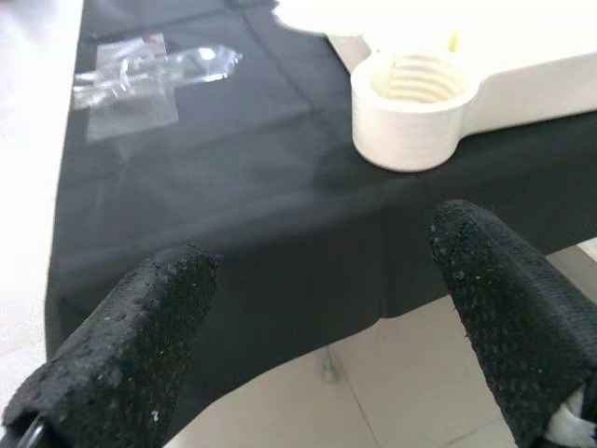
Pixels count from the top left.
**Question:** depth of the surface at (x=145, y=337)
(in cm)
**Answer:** Close to 6.4 centimeters.

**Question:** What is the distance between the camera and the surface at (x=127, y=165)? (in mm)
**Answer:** About 264 millimeters from the camera.

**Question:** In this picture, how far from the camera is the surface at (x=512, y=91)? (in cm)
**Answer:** About 21.7 centimeters.

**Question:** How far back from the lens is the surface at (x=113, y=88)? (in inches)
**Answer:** It's roughly 13.4 inches from the lens.

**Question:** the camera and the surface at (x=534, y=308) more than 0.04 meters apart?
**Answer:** yes

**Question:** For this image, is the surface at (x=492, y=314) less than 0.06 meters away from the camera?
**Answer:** no

